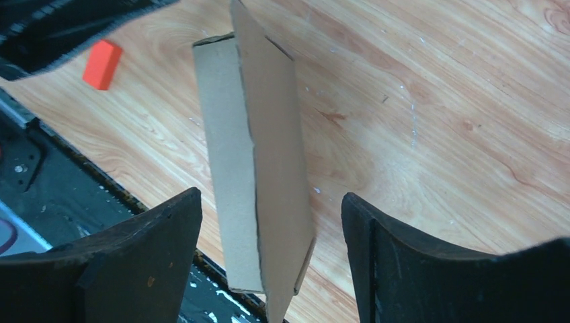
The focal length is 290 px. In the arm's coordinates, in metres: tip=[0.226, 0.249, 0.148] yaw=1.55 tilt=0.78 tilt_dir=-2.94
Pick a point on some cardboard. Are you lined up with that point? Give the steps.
Cardboard: at (244, 65)
Going straight down, the gripper lands at: (298, 170)
Offset right in the image ≈ -0.012 m
Offset up in the image ≈ 0.065 m
Image right, in the arm's axes = (cos(yaw), sin(yaw)) = (cos(1.55), sin(1.55)) = (0.021, 1.000)
Image up, in the arm's axes = (-sin(yaw), cos(yaw)) = (-1.000, 0.021)
Move = offset right * image right + offset up * image up = -0.012 * (0.021, 1.000) + 0.065 * (-1.000, 0.021) = (-0.065, -0.011) m
New position = tip + move = (0.226, 0.249) + (-0.065, -0.011) = (0.161, 0.238) m
Distance to move = sqrt((-0.065)^2 + (-0.011)^2) = 0.066 m
Lined up (within 0.02 m)? 0.066 >= 0.02, so no
